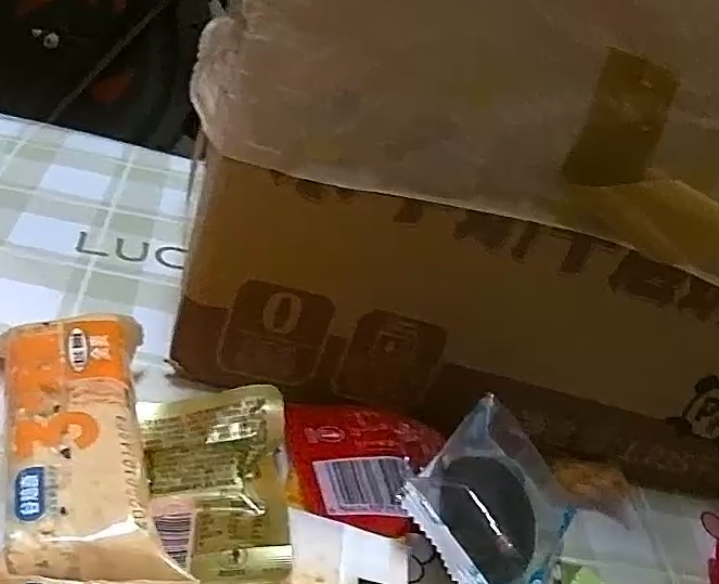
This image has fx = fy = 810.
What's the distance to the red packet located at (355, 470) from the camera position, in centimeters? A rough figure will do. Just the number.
28
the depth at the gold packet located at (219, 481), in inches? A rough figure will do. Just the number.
10
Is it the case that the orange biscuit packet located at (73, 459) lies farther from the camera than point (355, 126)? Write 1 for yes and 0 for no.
0
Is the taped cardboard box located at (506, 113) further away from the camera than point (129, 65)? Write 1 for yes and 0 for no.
0
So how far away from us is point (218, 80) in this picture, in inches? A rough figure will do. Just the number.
11
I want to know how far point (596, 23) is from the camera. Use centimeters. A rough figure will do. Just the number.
24
